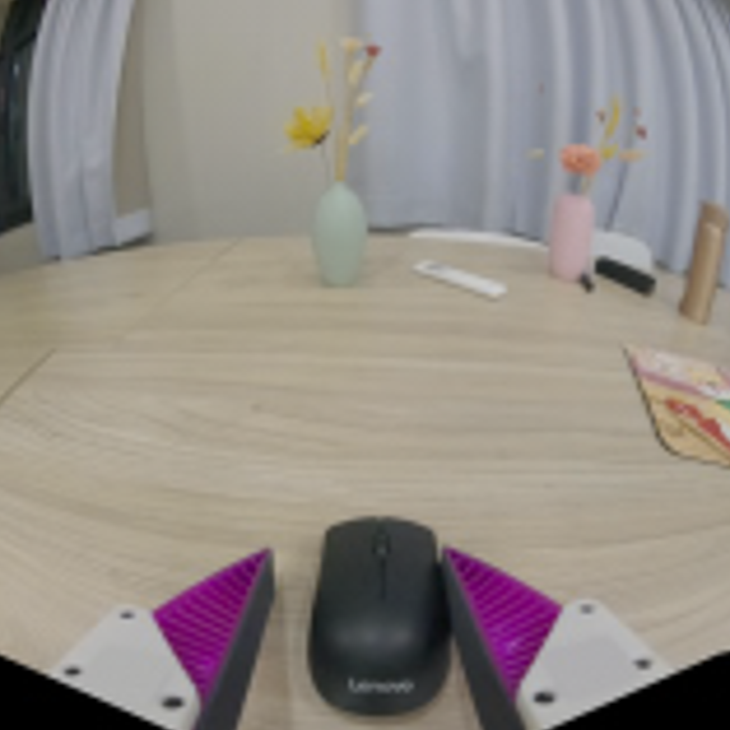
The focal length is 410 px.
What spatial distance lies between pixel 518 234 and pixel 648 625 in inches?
47.49

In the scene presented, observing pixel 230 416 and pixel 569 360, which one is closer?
pixel 230 416

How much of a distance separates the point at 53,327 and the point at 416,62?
1063 mm

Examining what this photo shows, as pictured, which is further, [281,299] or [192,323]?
[281,299]

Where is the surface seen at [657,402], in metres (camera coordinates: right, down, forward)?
(0.281, 0.028, 0.314)

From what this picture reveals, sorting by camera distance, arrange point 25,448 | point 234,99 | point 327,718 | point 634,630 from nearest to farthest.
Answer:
point 327,718
point 634,630
point 25,448
point 234,99

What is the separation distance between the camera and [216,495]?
0.751 ft

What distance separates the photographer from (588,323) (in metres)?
0.466

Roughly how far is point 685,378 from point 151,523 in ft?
1.720

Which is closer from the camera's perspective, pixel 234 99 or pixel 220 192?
pixel 234 99

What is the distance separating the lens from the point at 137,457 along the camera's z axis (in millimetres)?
253

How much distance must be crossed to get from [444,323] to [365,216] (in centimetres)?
17.3

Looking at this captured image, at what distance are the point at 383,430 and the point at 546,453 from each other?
0.119m

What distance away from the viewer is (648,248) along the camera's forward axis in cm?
111.4

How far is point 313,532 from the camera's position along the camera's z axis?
20.9 cm

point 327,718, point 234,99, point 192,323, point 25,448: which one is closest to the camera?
point 327,718

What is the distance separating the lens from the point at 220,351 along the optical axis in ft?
1.266

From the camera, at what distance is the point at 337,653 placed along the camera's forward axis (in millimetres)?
109

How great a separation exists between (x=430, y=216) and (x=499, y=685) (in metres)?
1.202

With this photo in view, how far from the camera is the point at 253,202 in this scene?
1152 mm

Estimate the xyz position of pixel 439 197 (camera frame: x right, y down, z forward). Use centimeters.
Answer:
(21.6, -49.1, 110.4)

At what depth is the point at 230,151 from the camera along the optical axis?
106.4 cm

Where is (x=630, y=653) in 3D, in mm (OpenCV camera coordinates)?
(64, 66, 61)
